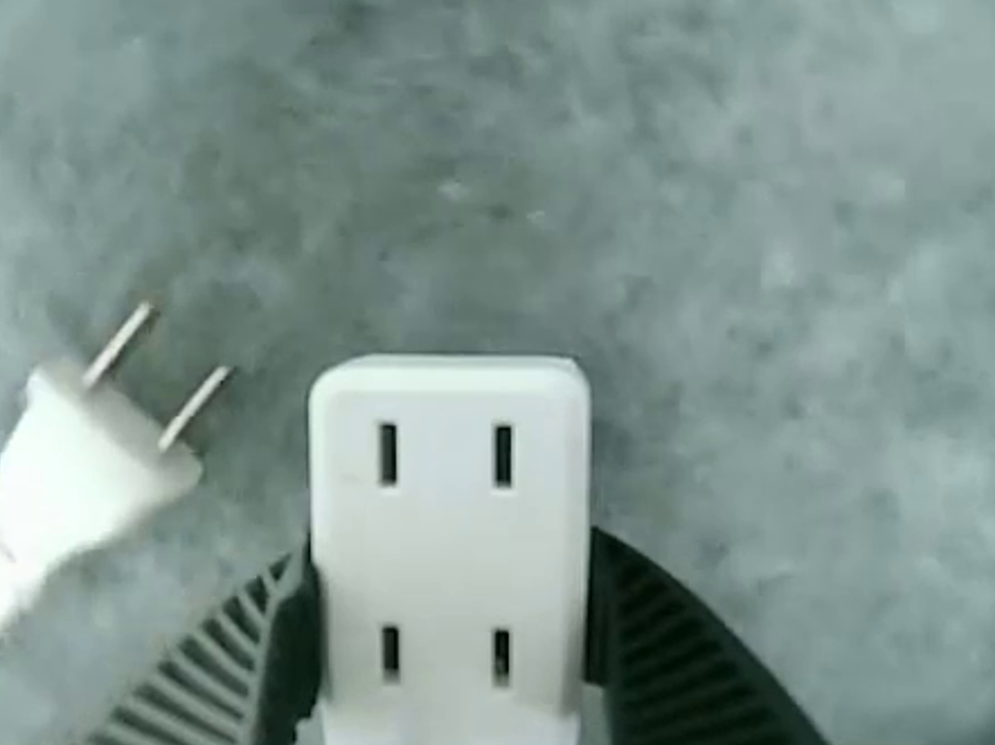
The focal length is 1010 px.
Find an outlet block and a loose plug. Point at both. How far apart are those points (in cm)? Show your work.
Outlet block: at (446, 518), depth ~ 11.1 cm
Loose plug: at (93, 471), depth ~ 14.3 cm
Gap in the image plane ~ 5.0 cm
Depth gap = 14.3 - 11.1 = 3.2 cm
Distance = sqrt(gap in the image plane**2 + depth gap**2) = sqrt(5.0**2 + 3.2**2) = 5.9 cm
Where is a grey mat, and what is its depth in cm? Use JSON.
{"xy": [834, 147], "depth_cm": 12.4}
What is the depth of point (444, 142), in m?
0.13
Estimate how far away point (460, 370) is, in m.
0.11
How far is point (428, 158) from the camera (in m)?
0.13
